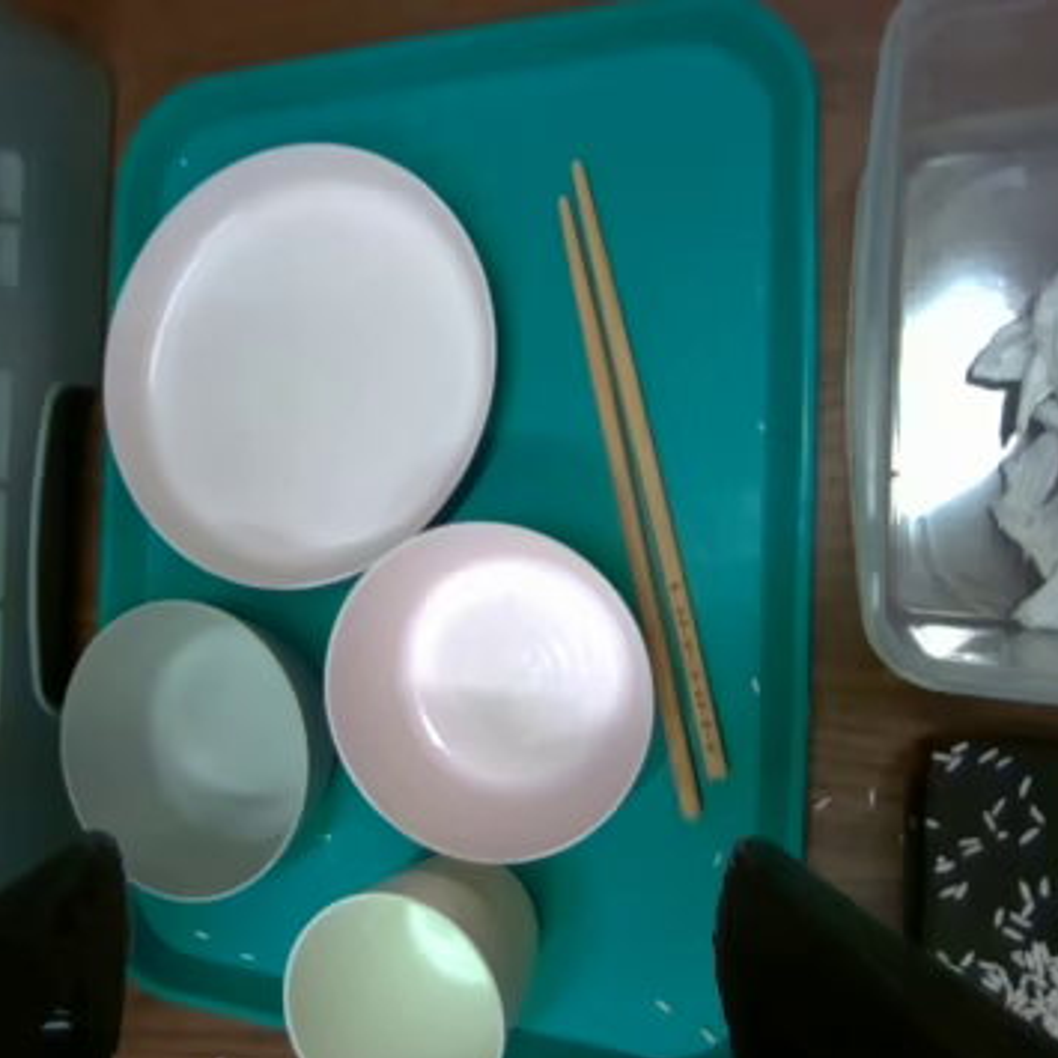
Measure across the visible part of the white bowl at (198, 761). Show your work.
Actual size ≈ 11.3 cm
Edge pixels: (71, 682), (298, 819)
Apparent size = sqrt((298 - 71)^2 + (819 - 682)^2) = 265 px
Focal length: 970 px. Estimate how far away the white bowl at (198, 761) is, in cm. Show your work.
Distance = focal length * actual size / apparent size = 970 * 11.3 / 265 = 41.4 cm
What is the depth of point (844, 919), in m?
0.074
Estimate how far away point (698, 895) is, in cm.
35.7
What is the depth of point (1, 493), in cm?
42.0
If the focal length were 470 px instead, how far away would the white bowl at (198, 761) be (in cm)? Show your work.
Distance = focal length * actual size / apparent size = 470 * 11.3 / 265 = 20.0 cm
